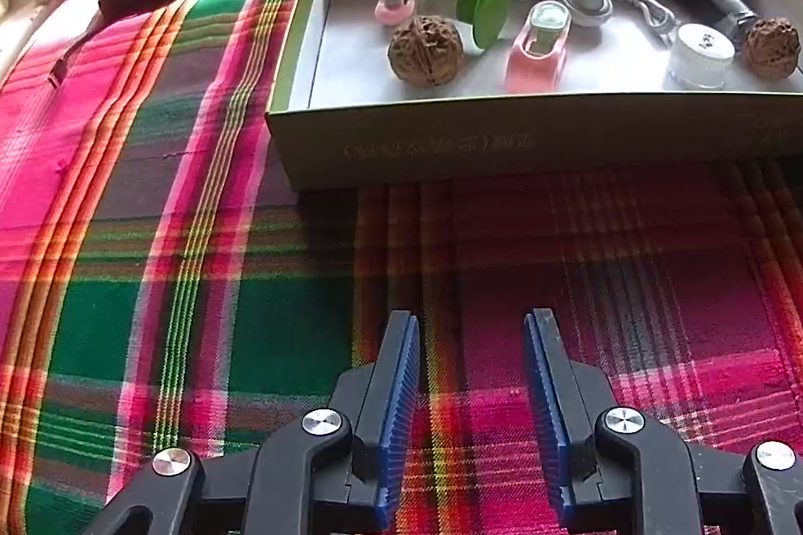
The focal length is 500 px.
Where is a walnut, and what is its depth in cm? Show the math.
Position in the image: (425, 53)
Edges: (388, 50), (463, 50)
Apparent size = 463 - 388 = 75 px
Physical size ≈ 2.9 cm
Distance from the camera = focal length · physical size / apparent size = 500 · 2.9 / 75 = 19.3 cm
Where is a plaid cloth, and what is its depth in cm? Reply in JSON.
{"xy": [122, 285], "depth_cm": 14.1}
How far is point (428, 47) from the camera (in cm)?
17.7
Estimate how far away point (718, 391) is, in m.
0.12
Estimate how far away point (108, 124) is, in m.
0.19
